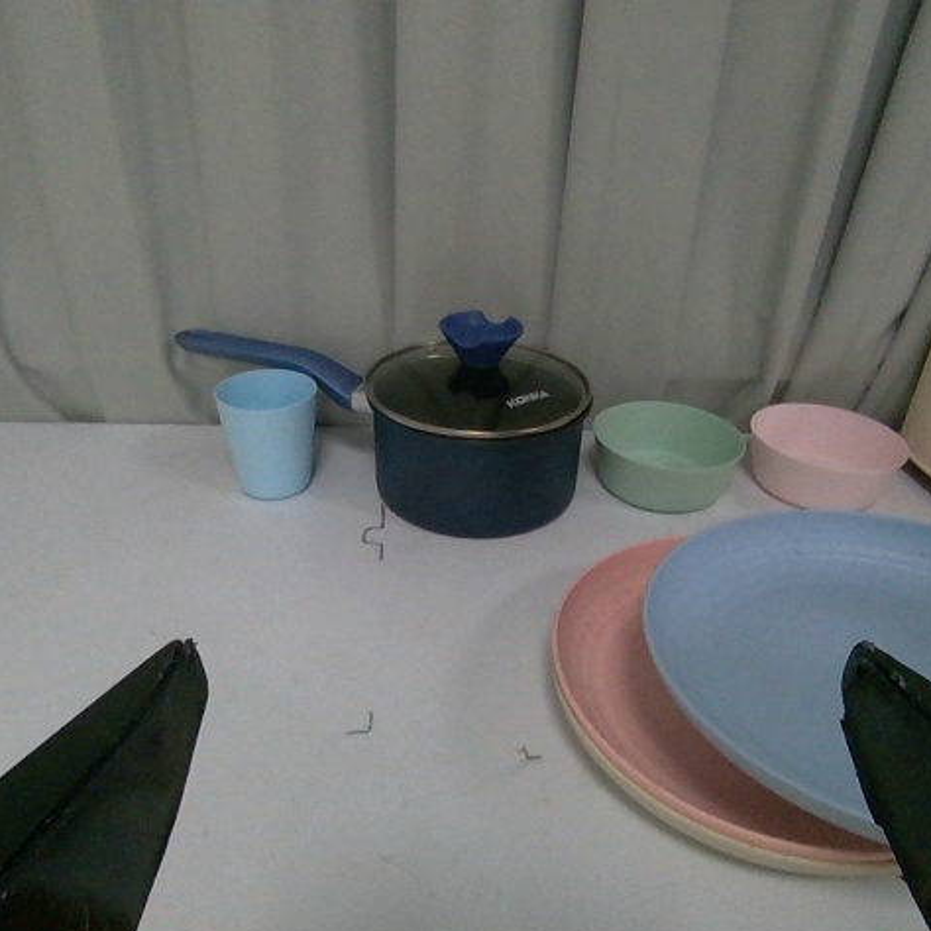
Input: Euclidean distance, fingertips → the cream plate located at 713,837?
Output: ~30.1 centimeters.
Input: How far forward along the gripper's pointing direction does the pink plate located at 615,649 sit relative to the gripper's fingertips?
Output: ~26.5 centimeters.
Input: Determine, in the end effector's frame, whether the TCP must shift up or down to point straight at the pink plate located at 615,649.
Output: Down.
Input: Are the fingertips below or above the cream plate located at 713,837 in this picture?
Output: Above.
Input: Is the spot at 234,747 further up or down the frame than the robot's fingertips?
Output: Down.
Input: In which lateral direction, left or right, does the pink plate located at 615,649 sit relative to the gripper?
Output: Right.
